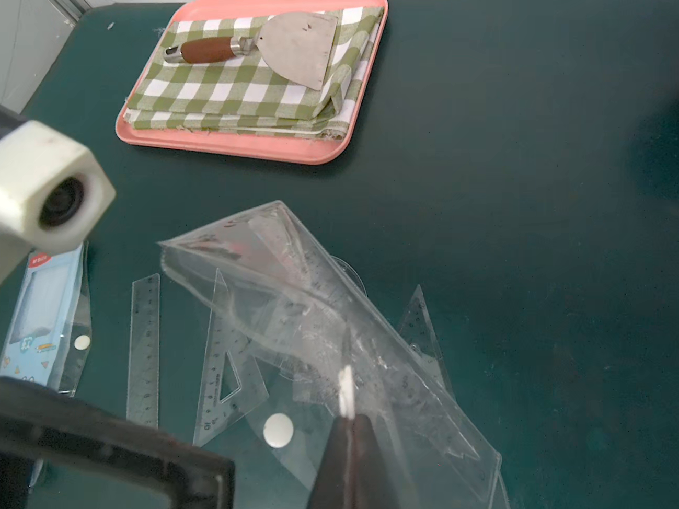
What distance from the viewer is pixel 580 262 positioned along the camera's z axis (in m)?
0.259

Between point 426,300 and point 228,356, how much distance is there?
6.85 inches

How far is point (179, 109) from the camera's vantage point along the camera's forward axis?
0.418 meters

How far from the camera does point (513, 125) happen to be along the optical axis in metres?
0.312

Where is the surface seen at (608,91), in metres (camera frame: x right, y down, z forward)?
(0.237, -0.134, 0.298)

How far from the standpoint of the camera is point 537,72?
1.063 ft

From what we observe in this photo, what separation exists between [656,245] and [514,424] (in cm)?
15.8

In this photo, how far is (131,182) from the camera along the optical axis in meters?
0.416

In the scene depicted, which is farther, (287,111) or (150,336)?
(287,111)

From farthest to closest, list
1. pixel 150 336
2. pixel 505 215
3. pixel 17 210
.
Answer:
pixel 150 336 → pixel 505 215 → pixel 17 210

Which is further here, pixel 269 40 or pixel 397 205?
pixel 269 40

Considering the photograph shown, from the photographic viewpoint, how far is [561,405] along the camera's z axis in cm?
23.4

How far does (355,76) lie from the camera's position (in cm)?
36.3

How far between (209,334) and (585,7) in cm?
46.7

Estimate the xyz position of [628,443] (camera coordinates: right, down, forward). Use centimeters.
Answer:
(17.8, 10.9, 21.8)

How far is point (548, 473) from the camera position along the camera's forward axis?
0.224 metres

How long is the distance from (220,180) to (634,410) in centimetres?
39.0

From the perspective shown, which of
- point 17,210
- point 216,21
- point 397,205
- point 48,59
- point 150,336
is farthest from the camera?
point 48,59

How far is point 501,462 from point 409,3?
0.437 metres

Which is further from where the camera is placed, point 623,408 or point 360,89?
point 360,89

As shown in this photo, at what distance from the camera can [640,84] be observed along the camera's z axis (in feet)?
0.961

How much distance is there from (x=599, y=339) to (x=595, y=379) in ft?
0.081

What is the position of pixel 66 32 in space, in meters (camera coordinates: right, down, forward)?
(-0.452, -0.344, 0.575)
